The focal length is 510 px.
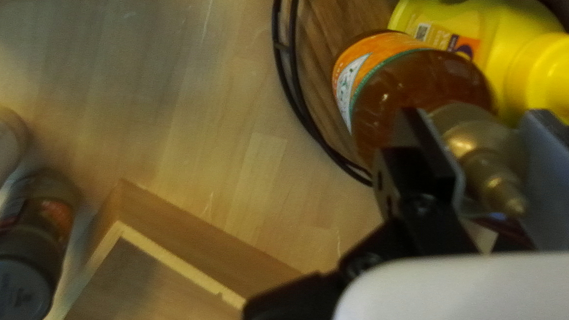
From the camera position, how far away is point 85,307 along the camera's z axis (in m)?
0.37

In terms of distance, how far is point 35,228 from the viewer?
0.863ft

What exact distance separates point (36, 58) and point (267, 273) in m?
0.21

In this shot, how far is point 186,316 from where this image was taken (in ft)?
1.28

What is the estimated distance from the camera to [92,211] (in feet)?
1.16

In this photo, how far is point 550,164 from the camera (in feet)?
0.46

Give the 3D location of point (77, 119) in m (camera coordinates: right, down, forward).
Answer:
(-0.135, -0.026, 0.330)

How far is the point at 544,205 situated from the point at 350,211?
0.27 metres

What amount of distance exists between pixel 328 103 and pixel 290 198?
8.5cm

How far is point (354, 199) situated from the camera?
406 mm

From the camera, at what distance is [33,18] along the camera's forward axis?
11.91 inches

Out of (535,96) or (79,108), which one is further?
(79,108)

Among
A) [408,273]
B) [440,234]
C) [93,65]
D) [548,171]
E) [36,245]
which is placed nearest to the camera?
[408,273]

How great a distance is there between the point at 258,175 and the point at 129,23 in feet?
0.45

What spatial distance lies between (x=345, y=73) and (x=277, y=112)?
0.411 ft

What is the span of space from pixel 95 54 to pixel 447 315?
0.958 feet

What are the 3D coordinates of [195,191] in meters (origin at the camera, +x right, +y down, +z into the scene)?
(-0.064, 0.022, 0.368)

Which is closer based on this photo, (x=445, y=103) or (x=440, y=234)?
(x=440, y=234)

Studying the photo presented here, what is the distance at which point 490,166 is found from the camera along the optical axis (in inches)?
5.76

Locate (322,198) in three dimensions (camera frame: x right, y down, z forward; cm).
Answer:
(2.9, 2.9, 39.8)

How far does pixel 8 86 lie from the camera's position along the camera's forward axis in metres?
0.31

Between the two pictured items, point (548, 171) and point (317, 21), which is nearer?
point (548, 171)

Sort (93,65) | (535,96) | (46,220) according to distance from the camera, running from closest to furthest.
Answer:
1. (535,96)
2. (46,220)
3. (93,65)
